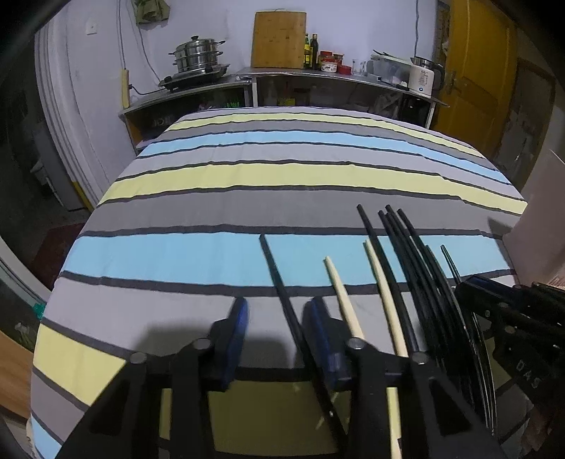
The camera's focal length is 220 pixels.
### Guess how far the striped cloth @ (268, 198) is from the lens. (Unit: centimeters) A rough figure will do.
19 cm

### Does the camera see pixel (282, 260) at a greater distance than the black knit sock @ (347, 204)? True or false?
Black knit sock not visible

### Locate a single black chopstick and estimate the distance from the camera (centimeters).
(279, 282), 14 cm

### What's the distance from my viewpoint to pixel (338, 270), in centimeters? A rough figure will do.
14 cm

